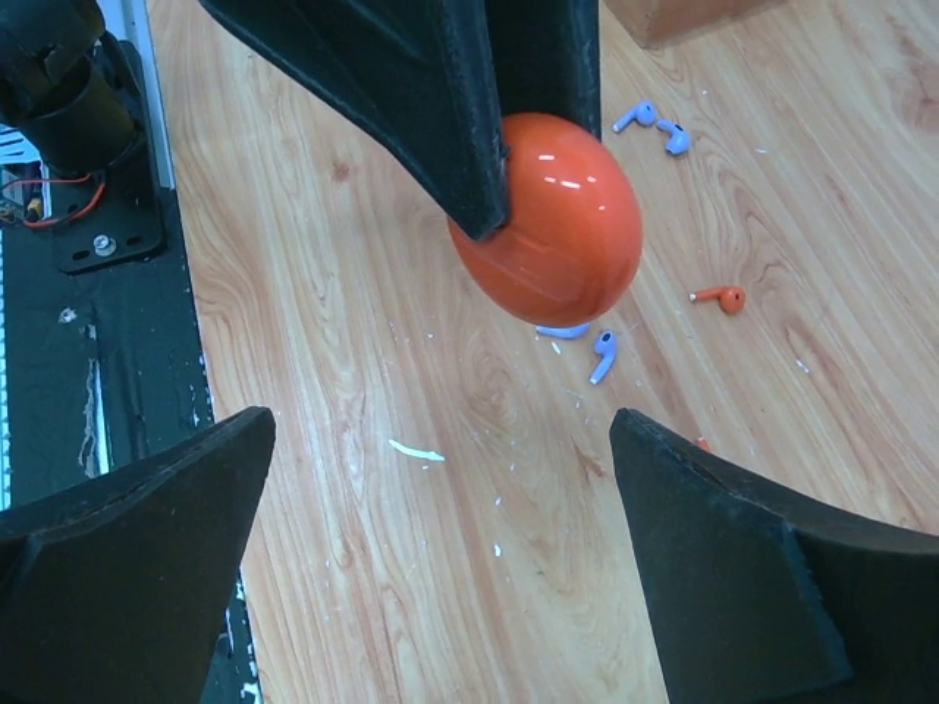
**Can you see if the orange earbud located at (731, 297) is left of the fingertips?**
No

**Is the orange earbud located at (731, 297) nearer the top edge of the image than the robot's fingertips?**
Yes.

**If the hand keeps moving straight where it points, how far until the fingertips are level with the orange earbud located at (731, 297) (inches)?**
Approx. 6.8 inches.

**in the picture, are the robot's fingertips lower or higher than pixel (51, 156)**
Lower.

